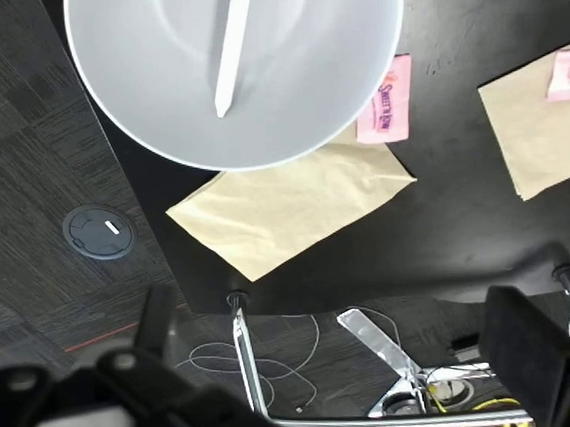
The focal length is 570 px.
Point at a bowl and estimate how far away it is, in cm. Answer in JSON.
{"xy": [145, 7], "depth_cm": 32.5}
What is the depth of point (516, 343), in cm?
14.0
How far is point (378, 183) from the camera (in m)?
0.424
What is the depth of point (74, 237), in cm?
181.0
